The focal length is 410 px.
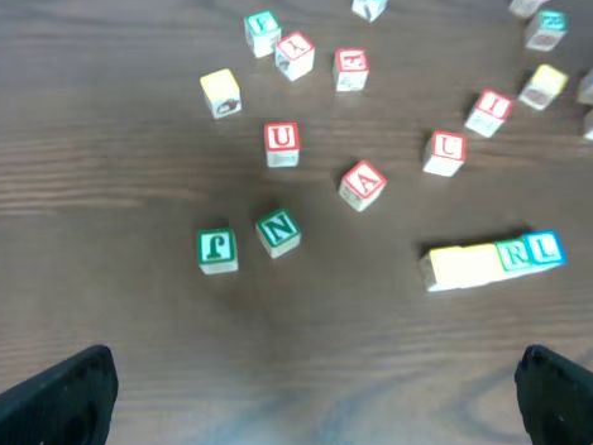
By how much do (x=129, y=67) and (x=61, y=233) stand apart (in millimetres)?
191

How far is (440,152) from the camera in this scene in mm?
386

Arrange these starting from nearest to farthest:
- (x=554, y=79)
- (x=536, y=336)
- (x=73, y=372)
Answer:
1. (x=73, y=372)
2. (x=536, y=336)
3. (x=554, y=79)

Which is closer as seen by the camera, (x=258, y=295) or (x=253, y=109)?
(x=258, y=295)

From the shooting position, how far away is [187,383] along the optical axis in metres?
0.33

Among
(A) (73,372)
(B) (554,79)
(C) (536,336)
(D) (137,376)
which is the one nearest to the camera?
(A) (73,372)

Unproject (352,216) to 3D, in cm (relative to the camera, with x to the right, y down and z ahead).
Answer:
(5.3, -0.5, 39.2)

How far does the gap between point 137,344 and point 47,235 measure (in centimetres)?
13.1

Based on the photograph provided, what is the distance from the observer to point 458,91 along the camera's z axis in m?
0.45

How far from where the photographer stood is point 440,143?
0.39 meters

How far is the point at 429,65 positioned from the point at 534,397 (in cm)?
44.9

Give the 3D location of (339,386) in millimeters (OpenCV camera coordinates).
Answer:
(36, 135, 337)

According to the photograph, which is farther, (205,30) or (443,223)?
(205,30)

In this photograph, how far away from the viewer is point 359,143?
421mm

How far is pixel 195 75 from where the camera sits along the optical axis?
44.4 centimetres

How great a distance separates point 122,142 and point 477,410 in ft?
1.33

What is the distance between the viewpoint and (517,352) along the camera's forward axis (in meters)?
0.35

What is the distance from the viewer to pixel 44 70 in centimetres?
43.9

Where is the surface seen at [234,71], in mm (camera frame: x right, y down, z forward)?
(-67, -164, 448)

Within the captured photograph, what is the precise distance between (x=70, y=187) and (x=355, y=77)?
29.9cm

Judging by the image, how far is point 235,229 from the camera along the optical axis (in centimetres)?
38.3

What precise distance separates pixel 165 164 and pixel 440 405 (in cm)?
33.0

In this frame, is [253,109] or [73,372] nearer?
[73,372]
